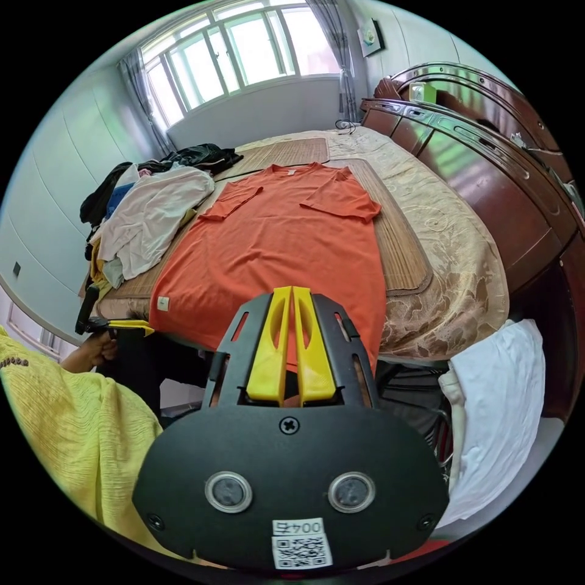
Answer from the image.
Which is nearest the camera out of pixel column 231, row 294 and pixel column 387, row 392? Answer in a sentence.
Pretty sure it's pixel column 231, row 294.
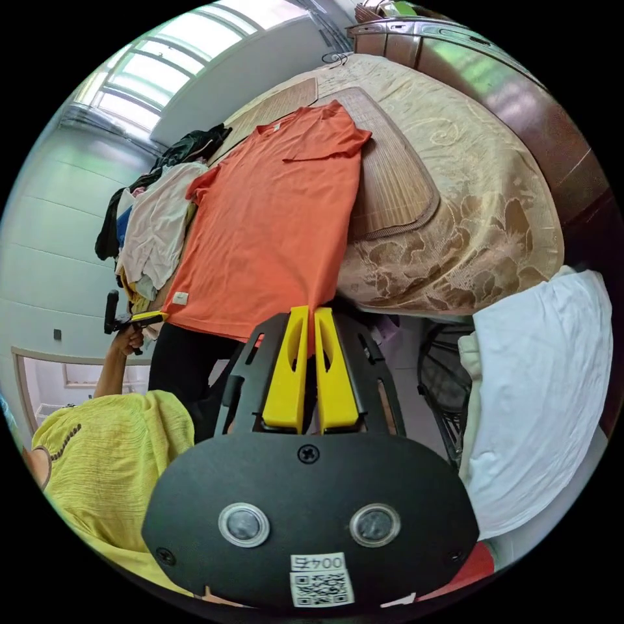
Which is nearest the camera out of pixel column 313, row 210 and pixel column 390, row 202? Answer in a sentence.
Pretty sure it's pixel column 390, row 202.
